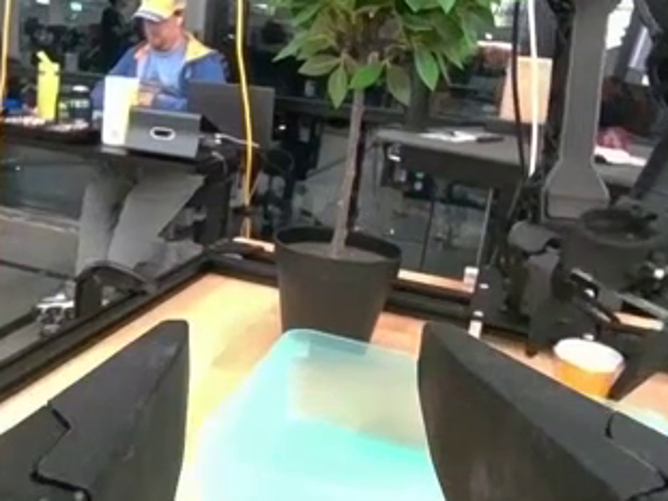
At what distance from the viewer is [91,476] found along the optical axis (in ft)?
0.200

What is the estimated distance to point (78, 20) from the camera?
148.72 inches

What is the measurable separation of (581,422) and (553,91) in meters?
0.700

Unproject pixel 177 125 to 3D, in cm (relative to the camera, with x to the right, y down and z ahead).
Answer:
(-47.6, -37.6, 205.0)

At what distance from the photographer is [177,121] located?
204.8cm

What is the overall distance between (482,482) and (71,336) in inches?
20.88

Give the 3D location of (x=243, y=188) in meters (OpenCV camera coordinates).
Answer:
(-0.324, -0.220, 2.437)

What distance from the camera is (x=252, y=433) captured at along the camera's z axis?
0.417 meters

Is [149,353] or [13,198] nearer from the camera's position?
[149,353]

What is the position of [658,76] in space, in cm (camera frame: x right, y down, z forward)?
(23.9, -13.0, 54.8)

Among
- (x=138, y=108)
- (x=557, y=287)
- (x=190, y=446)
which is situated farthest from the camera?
(x=138, y=108)

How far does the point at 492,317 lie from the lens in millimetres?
737

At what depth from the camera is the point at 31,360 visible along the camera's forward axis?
0.508 metres

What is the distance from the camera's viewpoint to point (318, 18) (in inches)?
21.46

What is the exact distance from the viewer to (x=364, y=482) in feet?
1.482

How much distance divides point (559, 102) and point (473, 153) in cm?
51.3

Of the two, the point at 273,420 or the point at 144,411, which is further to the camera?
the point at 273,420

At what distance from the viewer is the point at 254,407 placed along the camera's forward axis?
1.359 ft

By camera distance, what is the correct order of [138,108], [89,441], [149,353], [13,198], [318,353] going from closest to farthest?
[89,441] < [149,353] < [318,353] < [138,108] < [13,198]

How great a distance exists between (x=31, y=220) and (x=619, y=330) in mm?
4027

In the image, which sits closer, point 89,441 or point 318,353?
point 89,441

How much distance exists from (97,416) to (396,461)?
1.431 feet

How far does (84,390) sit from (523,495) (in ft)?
0.161
